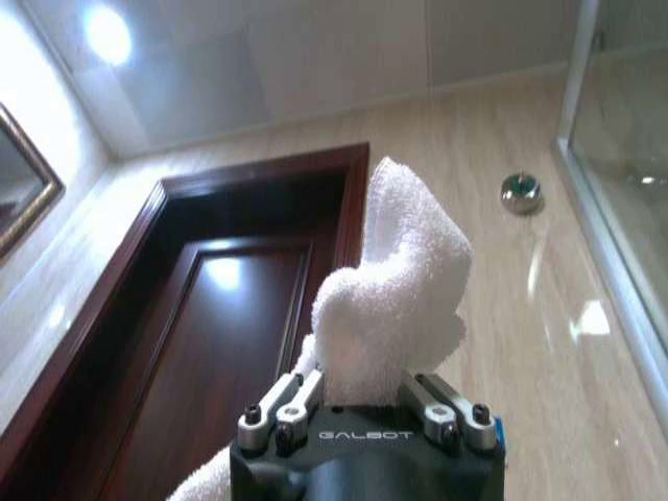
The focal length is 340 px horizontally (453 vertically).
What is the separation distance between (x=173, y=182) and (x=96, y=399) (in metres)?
0.631

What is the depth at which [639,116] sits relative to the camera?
0.616 metres

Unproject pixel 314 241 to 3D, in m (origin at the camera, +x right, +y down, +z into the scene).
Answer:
(-0.069, -0.037, 1.108)

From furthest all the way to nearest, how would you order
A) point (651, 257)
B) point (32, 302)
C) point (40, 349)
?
1. point (32, 302)
2. point (40, 349)
3. point (651, 257)

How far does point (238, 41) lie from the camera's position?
1218 mm

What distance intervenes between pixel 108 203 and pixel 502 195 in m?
1.464

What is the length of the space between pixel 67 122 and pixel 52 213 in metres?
0.305

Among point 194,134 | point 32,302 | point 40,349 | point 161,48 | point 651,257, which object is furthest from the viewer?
point 194,134

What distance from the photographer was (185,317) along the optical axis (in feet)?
3.442

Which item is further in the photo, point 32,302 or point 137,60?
point 137,60

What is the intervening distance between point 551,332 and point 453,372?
192mm

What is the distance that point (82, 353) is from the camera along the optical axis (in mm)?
910

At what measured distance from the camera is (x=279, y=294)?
1.007m

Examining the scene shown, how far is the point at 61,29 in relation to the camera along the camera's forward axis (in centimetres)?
130.9

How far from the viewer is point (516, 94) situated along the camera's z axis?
42.34 inches

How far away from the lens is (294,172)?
1134 millimetres

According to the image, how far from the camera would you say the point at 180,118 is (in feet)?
4.727

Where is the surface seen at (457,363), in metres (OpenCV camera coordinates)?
(0.234, 0.154, 0.647)

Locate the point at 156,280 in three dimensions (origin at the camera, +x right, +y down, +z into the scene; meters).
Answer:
(-0.618, 0.061, 1.164)

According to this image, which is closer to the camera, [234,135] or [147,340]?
[147,340]

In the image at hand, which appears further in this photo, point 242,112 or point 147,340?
point 242,112

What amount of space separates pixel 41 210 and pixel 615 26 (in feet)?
5.864

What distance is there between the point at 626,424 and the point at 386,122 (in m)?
0.897
